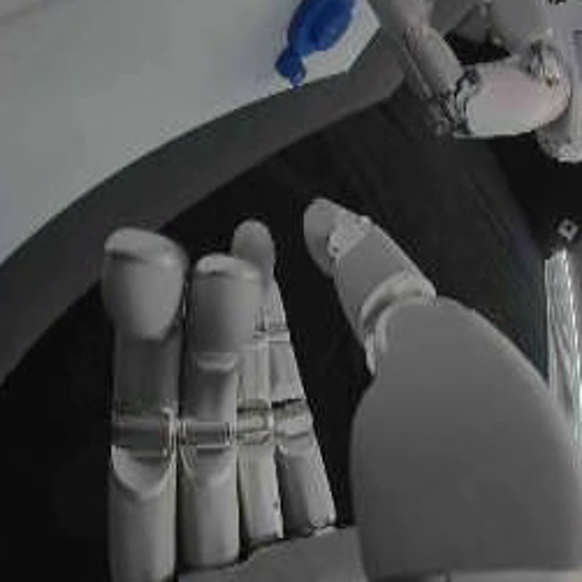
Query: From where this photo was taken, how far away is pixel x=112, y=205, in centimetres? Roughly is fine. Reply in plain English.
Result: In camera coordinates, pixel x=112, y=205 has a depth of 22 cm.
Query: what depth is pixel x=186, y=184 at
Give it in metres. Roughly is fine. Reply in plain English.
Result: Measured from the camera, pixel x=186, y=184 is 0.30 m away.
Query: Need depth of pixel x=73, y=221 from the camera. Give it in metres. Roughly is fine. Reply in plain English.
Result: Looking through the camera, pixel x=73, y=221 is about 0.19 m away.
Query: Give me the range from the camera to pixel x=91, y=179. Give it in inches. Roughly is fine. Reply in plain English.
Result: Pixel x=91, y=179 is at a depth of 7 in.
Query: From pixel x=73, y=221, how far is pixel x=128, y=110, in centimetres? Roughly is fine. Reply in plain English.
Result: The actual distance between pixel x=73, y=221 and pixel x=128, y=110 is close to 8 cm.
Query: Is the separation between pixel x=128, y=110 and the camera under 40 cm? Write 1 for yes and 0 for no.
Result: 1
